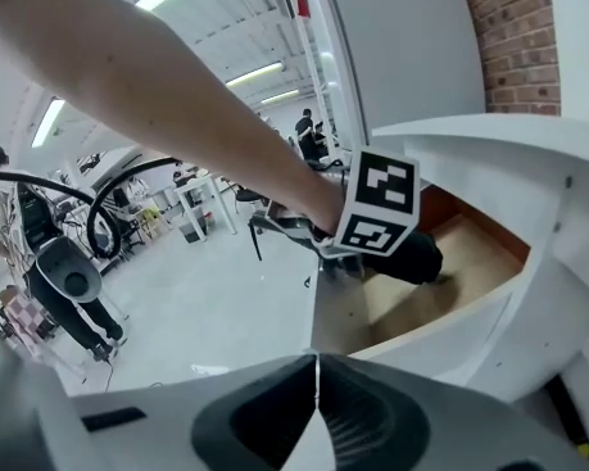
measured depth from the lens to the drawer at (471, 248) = 10.2 in
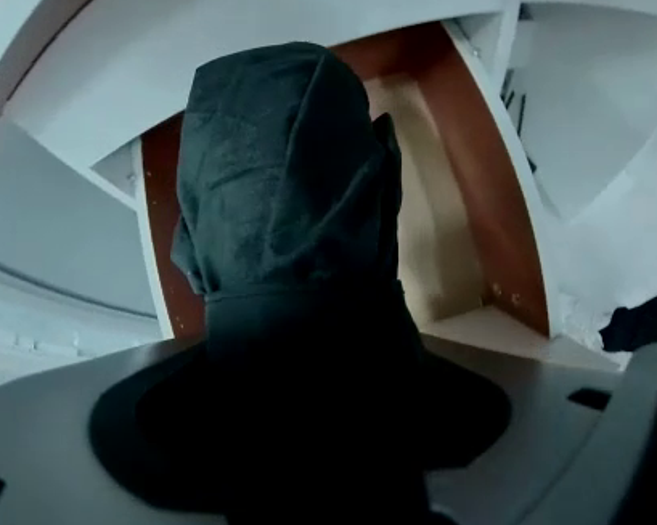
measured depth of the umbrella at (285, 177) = 3.3 in
